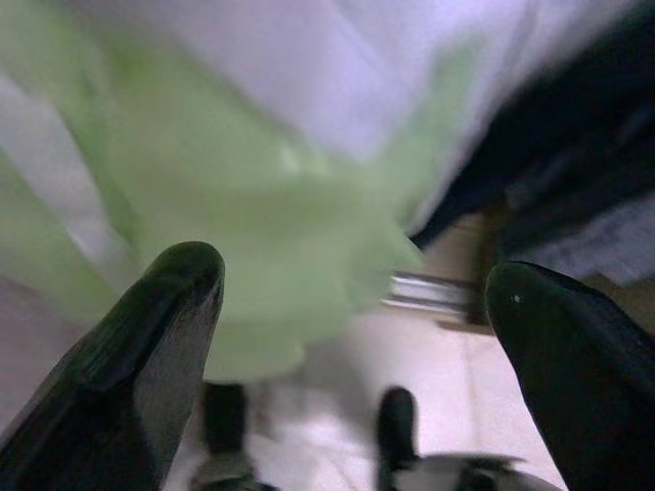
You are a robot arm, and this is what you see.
Operator: How far is the surface at (146, 417) located from the surface at (204, 308)?
1) 120mm
2) 55mm
3) 25mm
Robot: 3
Operator: How far does the surface at (204, 288) sit from the surface at (403, 352)?
1) 421mm
2) 678mm
Robot: 2
Operator: I'm wondering how far the surface at (622, 236) is from the surface at (294, 408).
1) 3273mm
2) 959mm
3) 519mm
4) 1772mm
Robot: 3
Operator: Tell which is farther away: the surface at (204, 308) or the surface at (622, 236).
1) the surface at (204, 308)
2) the surface at (622, 236)
Robot: 2
Operator: Report the depth value at the surface at (403, 352).
1) 2784mm
2) 721mm
3) 1131mm
4) 1775mm
Robot: 2
